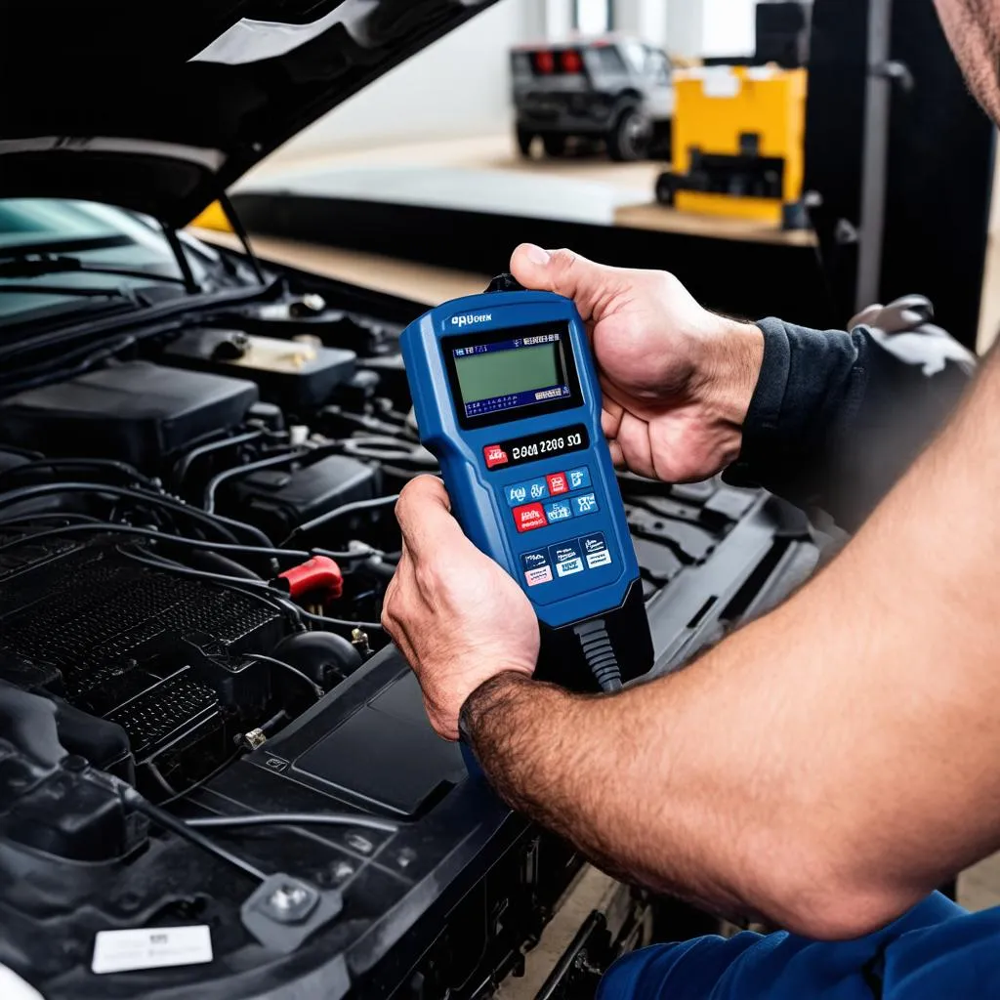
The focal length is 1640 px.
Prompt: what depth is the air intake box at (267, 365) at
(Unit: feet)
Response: 6.3

